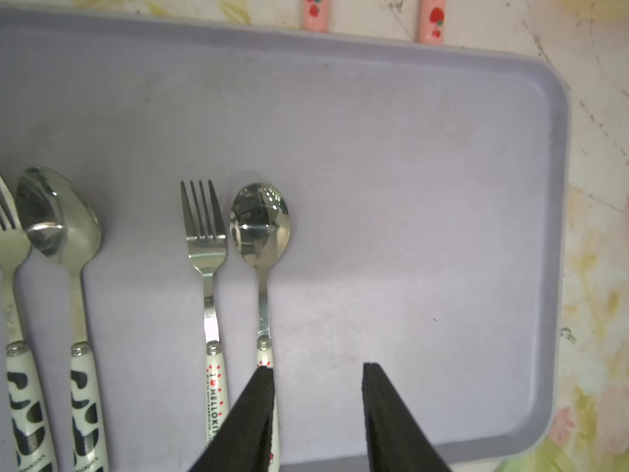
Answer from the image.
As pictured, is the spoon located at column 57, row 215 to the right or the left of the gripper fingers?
Left.

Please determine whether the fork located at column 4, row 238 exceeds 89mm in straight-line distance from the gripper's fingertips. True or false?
True.

